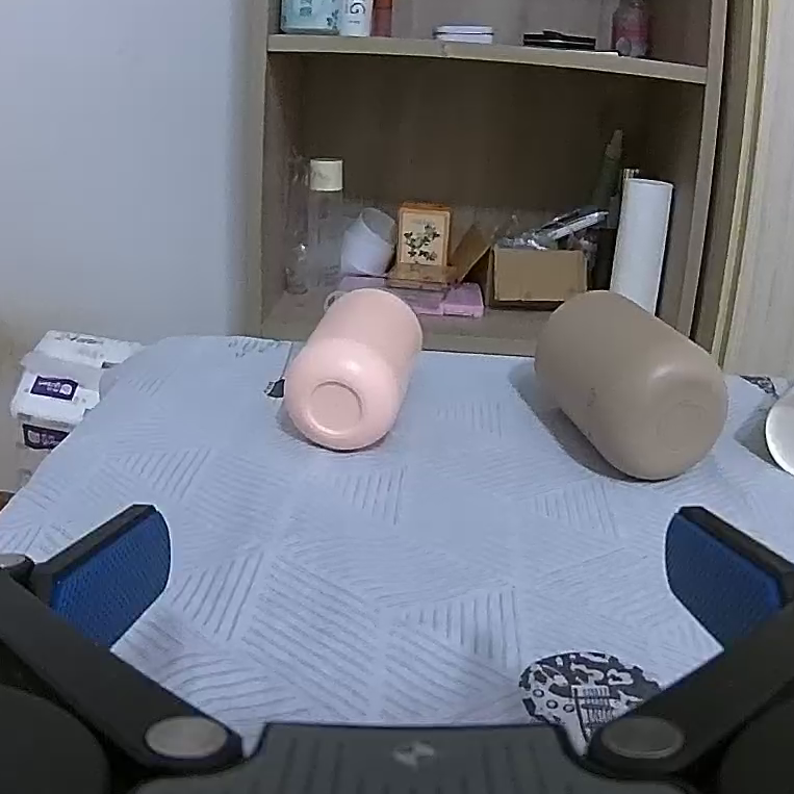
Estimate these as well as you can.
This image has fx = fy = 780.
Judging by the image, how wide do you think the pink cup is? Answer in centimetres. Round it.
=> 6 cm.
